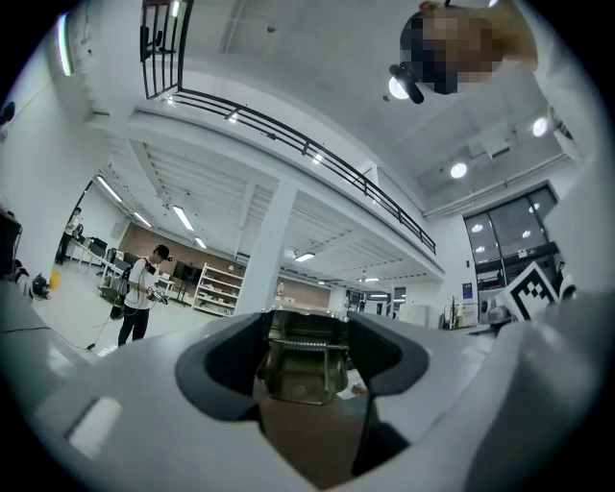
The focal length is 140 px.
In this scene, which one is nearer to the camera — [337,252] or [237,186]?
[237,186]

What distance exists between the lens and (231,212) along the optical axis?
2.693 metres

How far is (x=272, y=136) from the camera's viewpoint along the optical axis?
5.805 feet

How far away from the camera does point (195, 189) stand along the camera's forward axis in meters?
2.137

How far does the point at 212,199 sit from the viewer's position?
2.349 meters

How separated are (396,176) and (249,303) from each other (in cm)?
443.0

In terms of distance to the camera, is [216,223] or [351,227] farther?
[216,223]

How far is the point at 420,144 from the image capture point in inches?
106.53

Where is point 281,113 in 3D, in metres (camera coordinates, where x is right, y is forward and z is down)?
(-0.654, 3.225, -3.731)

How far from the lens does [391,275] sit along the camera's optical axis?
4.595 m

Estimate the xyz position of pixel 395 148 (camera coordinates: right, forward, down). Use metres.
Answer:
(2.417, 3.056, -2.599)

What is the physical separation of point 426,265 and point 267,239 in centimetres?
353.7

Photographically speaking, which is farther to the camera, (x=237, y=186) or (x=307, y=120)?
(x=307, y=120)

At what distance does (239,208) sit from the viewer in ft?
8.142

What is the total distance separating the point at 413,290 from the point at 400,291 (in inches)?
22.59

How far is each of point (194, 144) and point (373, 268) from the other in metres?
4.810

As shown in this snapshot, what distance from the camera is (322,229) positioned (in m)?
2.667
